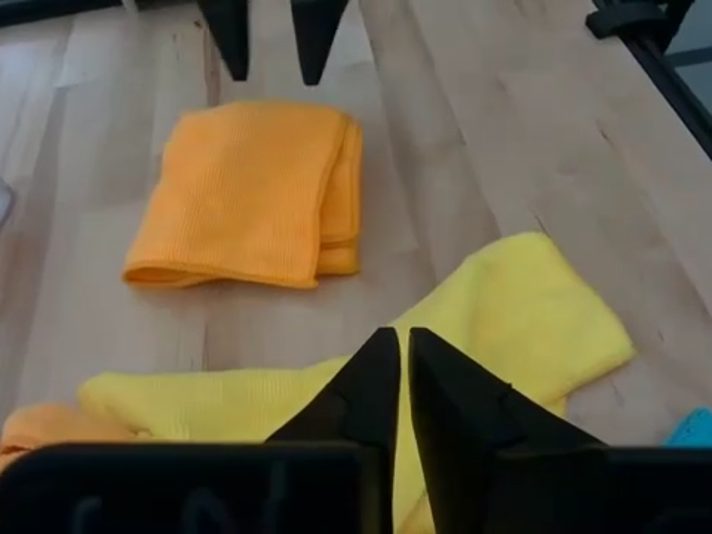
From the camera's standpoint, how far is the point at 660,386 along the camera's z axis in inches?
9.23

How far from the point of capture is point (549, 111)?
34.3cm

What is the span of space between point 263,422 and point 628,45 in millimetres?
387

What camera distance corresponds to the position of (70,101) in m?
0.409

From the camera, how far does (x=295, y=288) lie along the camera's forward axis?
289 millimetres

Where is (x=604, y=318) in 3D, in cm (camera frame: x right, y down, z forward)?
(12.9, 2.7, 24.5)

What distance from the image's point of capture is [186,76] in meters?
0.410

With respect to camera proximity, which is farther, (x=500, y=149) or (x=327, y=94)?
(x=327, y=94)

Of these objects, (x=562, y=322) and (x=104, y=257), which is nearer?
(x=562, y=322)

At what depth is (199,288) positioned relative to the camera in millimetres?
296

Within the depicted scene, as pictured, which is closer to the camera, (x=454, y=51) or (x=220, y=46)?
(x=220, y=46)

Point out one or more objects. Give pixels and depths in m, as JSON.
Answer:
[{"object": "yellow towel", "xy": [512, 319], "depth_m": 0.249}]

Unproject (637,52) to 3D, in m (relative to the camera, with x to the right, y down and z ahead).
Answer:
(0.218, -0.166, 0.365)

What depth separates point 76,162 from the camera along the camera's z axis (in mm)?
368

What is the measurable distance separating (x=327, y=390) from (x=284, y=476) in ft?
0.130

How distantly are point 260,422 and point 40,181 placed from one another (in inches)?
10.95

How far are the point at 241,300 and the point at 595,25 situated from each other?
350 millimetres

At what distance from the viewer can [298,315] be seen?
27.9cm
